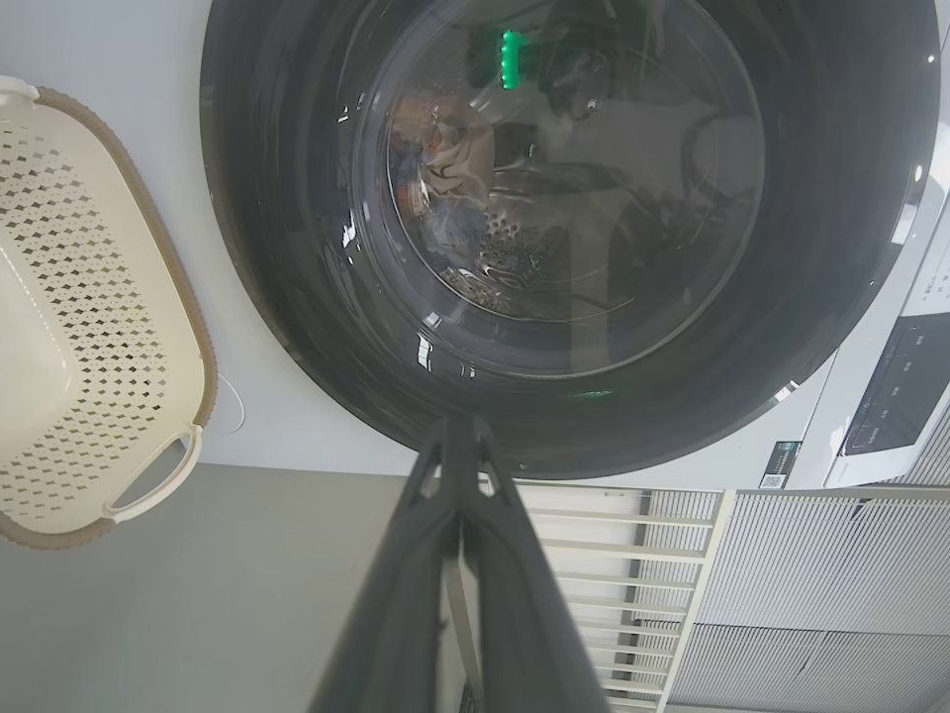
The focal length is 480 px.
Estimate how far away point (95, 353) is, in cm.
45.0
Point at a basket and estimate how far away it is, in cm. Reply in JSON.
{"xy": [26, 355], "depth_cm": 42.4}
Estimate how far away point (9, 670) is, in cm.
39.2
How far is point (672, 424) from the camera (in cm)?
38.3
